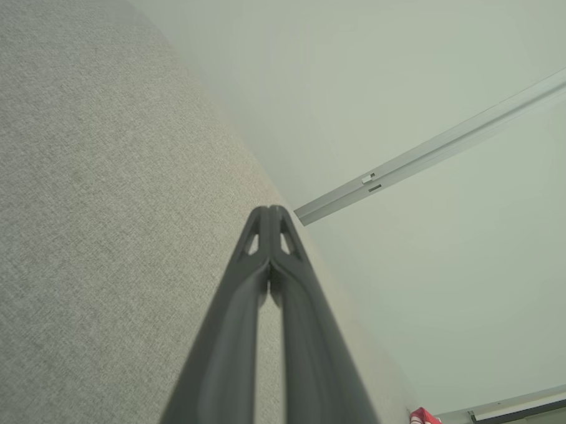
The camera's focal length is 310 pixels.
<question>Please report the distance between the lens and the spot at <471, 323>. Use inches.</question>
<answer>~40.0 in</answer>
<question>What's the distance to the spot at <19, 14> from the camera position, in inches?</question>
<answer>~8.5 in</answer>
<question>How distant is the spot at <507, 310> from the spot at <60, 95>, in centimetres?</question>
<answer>~121.2 cm</answer>
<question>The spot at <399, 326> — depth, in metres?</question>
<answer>~1.064 m</answer>
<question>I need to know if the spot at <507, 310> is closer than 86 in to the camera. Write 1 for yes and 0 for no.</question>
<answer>1</answer>
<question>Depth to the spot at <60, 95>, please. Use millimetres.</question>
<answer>~214 mm</answer>
